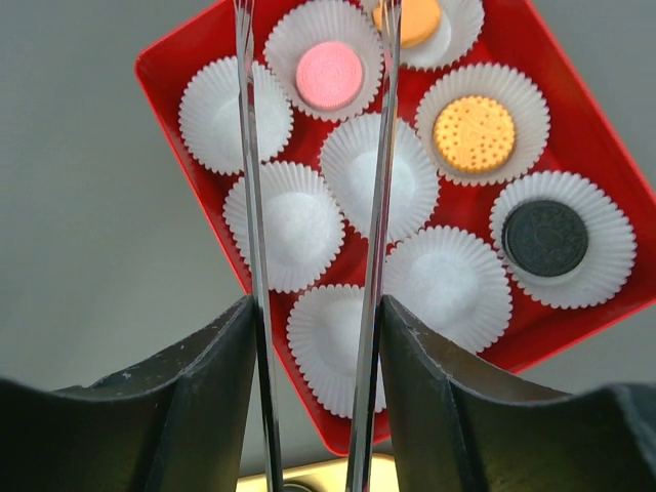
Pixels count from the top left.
### A curtain drawn sideways across the camera's view hides the pink cookie at pixel x=329, y=71 sooner than the orange cookie at pixel x=475, y=127. Was it drawn from the left or right?
Left

### Splitting the image with a vertical line between the pink cookie at pixel x=329, y=71 and the orange cookie at pixel x=475, y=127, is the pink cookie at pixel x=329, y=71 in the left or right part?
Left

### To keep the part of the red box at pixel x=586, y=148 in view, which half of the photo should you cover, the left or right?
Left

